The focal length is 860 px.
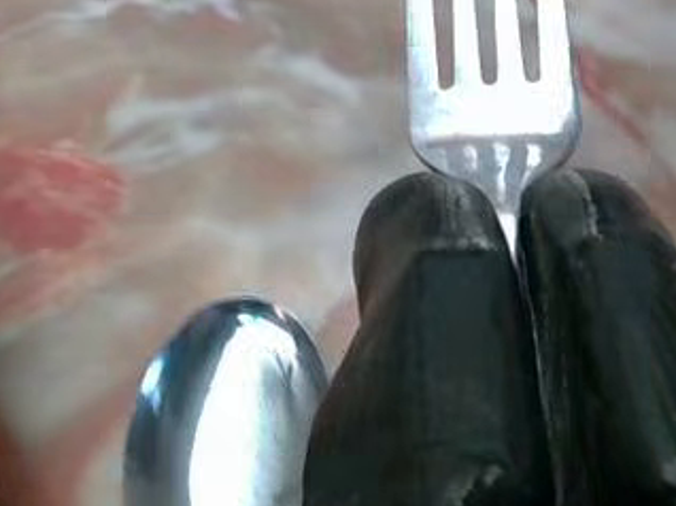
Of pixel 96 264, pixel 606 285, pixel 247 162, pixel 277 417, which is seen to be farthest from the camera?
pixel 247 162

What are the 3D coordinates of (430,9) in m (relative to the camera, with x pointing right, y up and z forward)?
(0.015, 0.038, 0.132)

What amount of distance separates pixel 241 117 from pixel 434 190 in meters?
0.157

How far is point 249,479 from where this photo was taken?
0.476 ft

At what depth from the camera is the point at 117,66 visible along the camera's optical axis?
25.7cm

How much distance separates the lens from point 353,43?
268 millimetres

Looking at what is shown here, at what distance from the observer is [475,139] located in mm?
114

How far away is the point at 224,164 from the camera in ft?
0.746

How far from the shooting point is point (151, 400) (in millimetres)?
156

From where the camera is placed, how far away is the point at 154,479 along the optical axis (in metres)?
0.150

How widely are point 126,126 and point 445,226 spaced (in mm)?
172

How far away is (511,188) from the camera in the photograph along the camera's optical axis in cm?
10.9

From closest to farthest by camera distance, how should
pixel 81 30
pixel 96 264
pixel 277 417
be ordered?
pixel 277 417
pixel 96 264
pixel 81 30

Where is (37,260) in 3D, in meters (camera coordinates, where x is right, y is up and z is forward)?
(-0.070, -0.002, 0.203)

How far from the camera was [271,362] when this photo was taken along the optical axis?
156mm

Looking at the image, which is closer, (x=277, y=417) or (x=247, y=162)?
(x=277, y=417)

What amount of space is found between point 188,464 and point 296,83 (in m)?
0.137

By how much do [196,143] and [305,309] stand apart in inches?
2.61

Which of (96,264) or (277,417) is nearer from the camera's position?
(277,417)

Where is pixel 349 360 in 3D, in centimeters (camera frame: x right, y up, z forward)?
(0.1, -0.9, 7.4)

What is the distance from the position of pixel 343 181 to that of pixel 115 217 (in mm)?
58

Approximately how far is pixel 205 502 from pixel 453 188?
7.8cm
